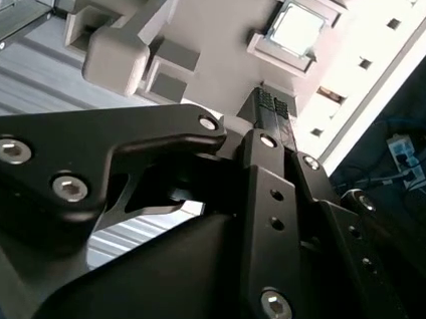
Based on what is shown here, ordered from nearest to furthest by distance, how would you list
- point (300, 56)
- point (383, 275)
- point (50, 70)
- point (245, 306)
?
point (245, 306) < point (383, 275) < point (300, 56) < point (50, 70)

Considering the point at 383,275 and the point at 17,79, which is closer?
the point at 383,275

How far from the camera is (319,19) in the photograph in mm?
306

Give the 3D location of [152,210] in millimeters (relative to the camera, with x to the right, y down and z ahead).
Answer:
(-17, 14, 112)

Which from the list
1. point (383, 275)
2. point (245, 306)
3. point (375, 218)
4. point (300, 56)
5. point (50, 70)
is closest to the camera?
point (245, 306)

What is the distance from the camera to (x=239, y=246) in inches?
3.15

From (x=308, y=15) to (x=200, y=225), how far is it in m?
0.27

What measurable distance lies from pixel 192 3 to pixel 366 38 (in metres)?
0.15

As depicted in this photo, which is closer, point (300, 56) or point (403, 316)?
point (403, 316)

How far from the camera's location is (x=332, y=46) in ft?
1.08

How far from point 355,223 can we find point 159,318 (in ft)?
0.20

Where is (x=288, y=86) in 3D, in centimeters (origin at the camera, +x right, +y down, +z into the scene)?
(6.9, -6.6, 35.5)

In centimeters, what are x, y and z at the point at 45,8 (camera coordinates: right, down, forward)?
(-13.5, -12.2, 32.6)

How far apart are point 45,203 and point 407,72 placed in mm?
349

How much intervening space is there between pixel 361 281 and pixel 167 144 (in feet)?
0.18

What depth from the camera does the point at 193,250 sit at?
0.08 m

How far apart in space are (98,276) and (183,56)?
0.926 ft

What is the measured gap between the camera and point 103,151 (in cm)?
8.6

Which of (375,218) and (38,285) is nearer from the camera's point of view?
(38,285)

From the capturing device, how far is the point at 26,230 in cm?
7.2

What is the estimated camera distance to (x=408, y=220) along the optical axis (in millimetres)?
1491

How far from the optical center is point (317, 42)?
0.33 meters

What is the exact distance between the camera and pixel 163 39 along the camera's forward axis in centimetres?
34.2
